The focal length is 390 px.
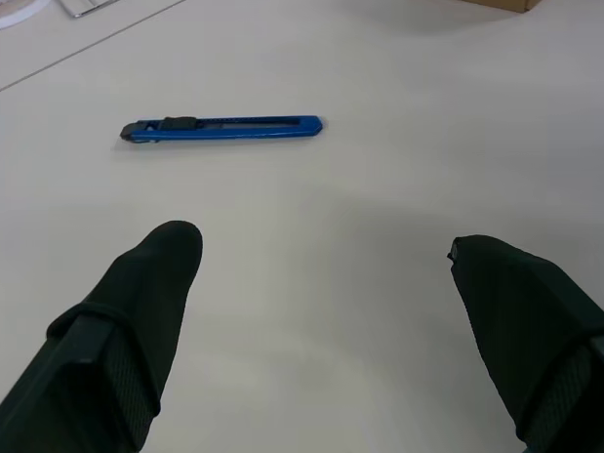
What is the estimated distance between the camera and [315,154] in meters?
0.216

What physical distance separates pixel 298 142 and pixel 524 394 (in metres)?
0.179

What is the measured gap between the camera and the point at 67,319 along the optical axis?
0.061 meters

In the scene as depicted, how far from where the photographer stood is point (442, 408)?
12.0 cm

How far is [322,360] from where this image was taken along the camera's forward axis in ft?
0.477

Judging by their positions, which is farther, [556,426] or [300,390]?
[300,390]

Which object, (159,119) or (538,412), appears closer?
(538,412)

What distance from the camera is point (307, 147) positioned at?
0.221 meters

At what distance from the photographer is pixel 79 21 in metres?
0.431

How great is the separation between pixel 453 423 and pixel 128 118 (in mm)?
277

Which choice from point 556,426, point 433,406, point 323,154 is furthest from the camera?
point 323,154

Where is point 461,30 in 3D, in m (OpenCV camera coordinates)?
(0.110, -0.135, 0.264)

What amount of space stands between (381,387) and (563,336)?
0.083 meters

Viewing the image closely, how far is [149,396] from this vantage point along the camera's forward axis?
0.069 metres

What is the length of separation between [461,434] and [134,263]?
0.336ft

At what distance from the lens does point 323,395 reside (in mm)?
139

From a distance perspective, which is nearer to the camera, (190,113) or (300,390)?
(300,390)

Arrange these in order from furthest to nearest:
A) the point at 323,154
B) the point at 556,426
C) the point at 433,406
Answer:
the point at 323,154
the point at 433,406
the point at 556,426

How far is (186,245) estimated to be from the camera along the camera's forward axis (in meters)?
0.096

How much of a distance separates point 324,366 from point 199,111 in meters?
0.196

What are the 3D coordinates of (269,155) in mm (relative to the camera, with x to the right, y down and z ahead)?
(-19, -41, 223)

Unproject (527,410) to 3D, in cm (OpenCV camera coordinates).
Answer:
(4.1, 3.4, 7.0)

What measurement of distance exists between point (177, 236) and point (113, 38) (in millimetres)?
381
